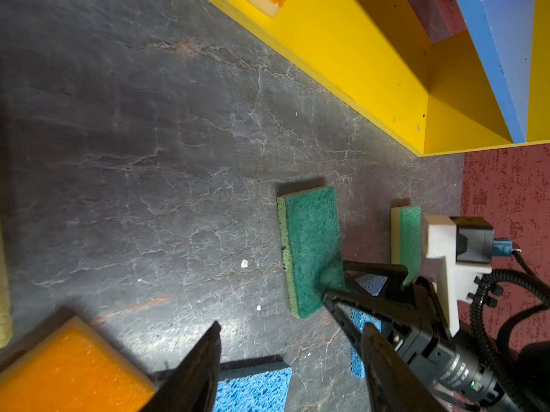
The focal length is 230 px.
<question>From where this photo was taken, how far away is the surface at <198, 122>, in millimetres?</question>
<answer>179 mm.</answer>
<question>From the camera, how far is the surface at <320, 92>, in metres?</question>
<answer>About 0.256 m.</answer>
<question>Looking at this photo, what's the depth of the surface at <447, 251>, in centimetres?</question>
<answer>Around 18.1 cm.</answer>
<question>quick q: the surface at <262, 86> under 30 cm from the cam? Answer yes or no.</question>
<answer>yes</answer>
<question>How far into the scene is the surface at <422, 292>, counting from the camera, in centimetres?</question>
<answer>Maybe 22.0 cm.</answer>
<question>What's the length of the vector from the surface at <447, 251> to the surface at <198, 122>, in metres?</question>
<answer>Looks like 0.220 m.</answer>
